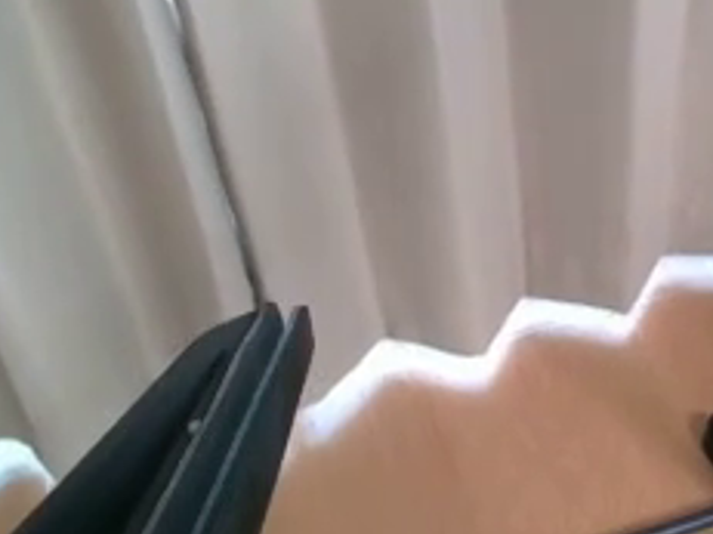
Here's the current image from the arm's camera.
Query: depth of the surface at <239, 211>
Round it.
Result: About 97 cm
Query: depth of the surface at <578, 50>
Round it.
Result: About 99 cm
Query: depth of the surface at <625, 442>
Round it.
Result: About 109 cm
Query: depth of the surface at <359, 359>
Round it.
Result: About 118 cm
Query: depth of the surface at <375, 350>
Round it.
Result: About 121 cm
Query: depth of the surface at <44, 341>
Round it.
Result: About 102 cm
